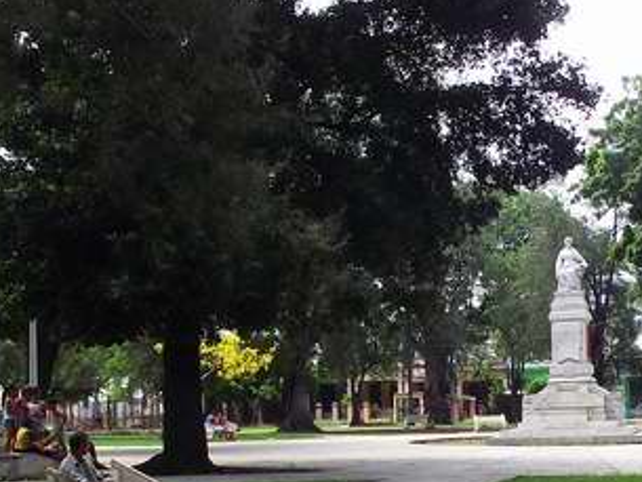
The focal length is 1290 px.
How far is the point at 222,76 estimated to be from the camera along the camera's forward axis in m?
10.6

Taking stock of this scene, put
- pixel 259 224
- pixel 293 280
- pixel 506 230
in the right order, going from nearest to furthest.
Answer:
pixel 259 224, pixel 293 280, pixel 506 230

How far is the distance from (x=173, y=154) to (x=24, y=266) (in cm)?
1314

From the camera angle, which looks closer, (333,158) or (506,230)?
(333,158)

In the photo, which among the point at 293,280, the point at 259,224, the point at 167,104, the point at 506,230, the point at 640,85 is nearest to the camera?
the point at 167,104

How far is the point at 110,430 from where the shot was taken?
244 feet

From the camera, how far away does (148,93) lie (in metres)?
10.3

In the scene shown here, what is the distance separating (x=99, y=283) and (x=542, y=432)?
19.9 meters

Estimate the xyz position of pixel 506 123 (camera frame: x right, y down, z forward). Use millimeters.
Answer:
(3587, -2282, 24894)

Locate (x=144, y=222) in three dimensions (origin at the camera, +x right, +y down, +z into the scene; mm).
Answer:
(-2071, -220, 15214)

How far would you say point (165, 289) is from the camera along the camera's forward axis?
71.0ft

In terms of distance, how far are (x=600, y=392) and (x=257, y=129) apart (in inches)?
1124

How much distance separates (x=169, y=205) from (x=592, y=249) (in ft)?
189

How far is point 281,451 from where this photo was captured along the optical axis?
36.5 meters

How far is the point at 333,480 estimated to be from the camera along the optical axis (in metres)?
21.9

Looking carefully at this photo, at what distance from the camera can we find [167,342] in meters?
25.0

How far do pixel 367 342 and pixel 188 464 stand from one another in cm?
3370

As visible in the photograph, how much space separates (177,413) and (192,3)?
1687 cm

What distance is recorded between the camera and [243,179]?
1194cm

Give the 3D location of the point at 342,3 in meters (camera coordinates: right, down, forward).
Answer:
(0.39, -4.32, 23.59)

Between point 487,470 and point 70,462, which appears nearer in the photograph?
point 70,462

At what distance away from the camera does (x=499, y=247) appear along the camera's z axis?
227 ft

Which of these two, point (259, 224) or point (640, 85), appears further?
point (640, 85)
